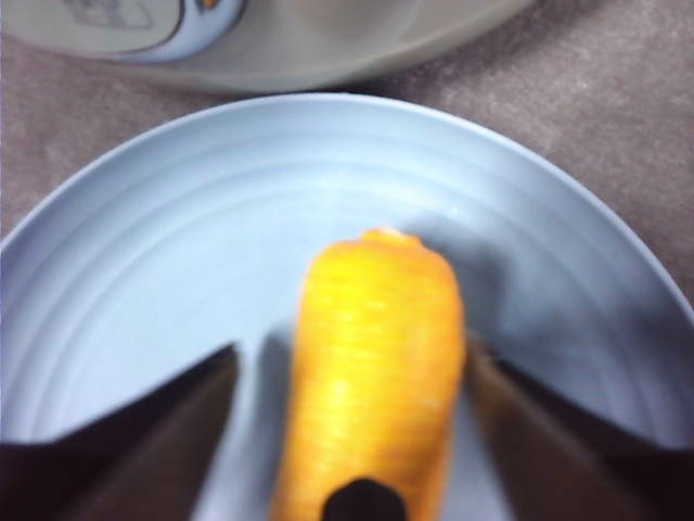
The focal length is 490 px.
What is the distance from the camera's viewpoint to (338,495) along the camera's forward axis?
0.091 meters

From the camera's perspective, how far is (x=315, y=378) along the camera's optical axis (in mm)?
103

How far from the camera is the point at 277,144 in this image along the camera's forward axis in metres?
0.141

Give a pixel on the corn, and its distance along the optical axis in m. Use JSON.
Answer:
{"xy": [374, 368], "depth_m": 0.099}

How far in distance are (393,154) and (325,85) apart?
27 mm

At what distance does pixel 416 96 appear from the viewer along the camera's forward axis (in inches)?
6.22

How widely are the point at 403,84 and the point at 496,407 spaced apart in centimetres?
10.5

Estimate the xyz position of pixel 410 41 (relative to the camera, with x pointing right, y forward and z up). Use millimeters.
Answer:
(14, 125, 55)

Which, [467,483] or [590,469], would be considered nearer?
[590,469]

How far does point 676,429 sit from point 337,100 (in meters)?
0.117

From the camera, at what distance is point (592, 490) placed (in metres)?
0.074

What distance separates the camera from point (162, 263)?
5.78 inches

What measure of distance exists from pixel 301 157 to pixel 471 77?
62mm

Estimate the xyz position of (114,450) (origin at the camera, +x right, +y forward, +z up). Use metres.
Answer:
(-0.036, 0.074, -0.029)

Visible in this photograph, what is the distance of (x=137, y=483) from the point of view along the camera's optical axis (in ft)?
0.247

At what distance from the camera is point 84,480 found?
6.2 cm

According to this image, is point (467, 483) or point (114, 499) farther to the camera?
point (467, 483)

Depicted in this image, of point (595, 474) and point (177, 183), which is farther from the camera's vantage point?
point (177, 183)
